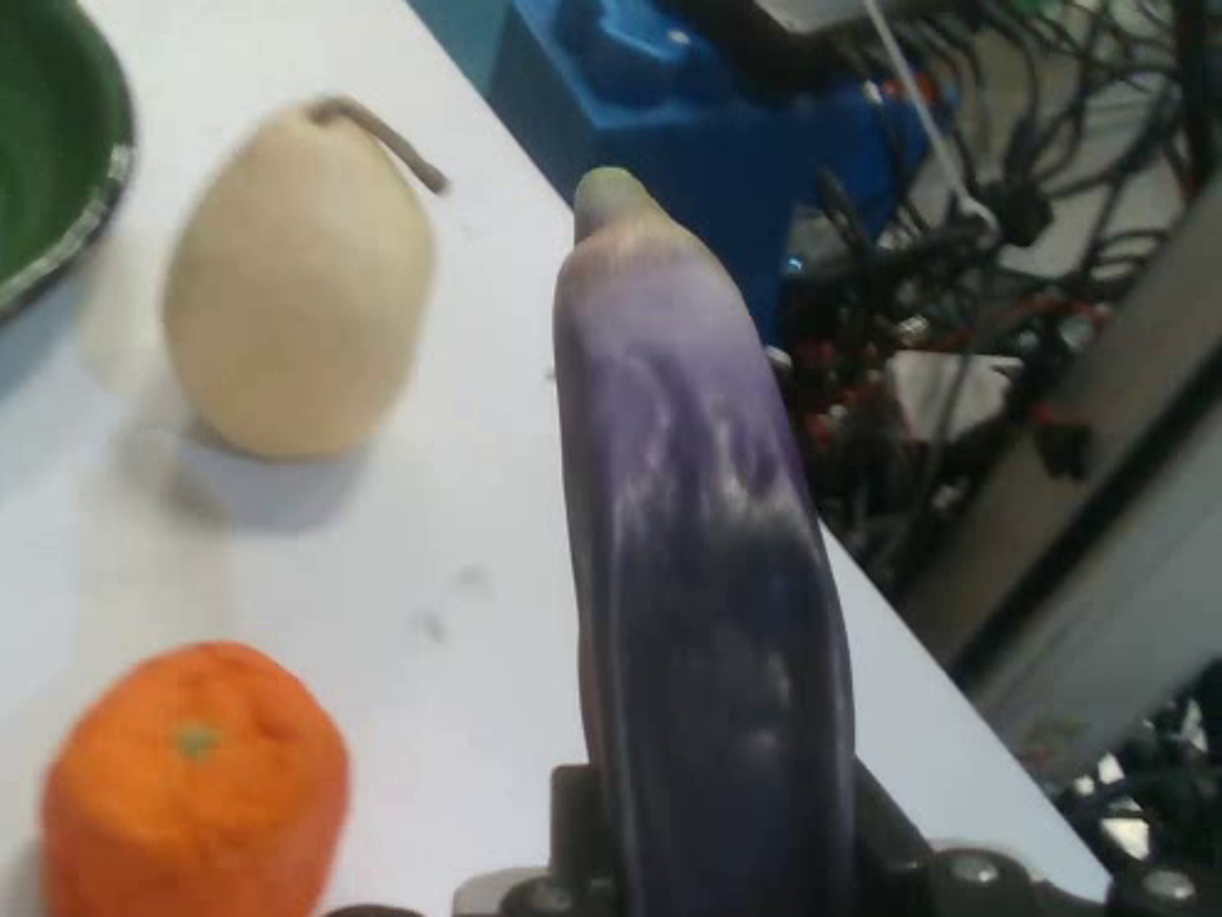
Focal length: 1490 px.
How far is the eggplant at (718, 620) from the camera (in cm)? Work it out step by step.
Physical span ~ 2.7 cm
Edge pixels: (581, 631), (839, 611)
Span in the image = sqrt((839 - 581)**2 + (631 - 611)**2) = 259 px
Depth = focal length * physical span / span in the image = 1490 * 2.7 / 259 = 15.5 cm
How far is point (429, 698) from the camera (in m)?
0.364
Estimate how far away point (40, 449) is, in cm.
38.8
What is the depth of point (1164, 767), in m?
0.770
